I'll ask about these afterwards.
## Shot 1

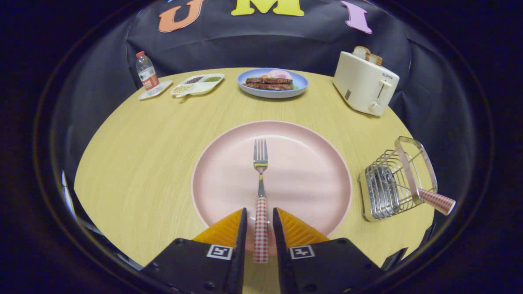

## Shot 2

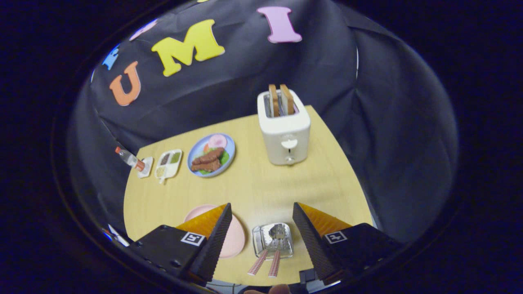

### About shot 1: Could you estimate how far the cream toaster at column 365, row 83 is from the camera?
Approximately 233 millimeters.

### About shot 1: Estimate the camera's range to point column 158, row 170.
Approximately 180 millimeters.

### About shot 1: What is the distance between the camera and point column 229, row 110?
Approximately 292 millimeters.

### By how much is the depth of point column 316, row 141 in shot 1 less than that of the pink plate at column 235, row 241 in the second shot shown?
50 millimeters.

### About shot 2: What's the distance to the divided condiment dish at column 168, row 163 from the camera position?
Approximately 457 millimeters.

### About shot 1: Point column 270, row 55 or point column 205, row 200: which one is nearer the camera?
Point column 205, row 200.

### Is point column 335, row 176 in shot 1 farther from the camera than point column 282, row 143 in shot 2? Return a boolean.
False

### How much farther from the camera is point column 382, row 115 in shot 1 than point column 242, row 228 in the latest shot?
58 millimeters.

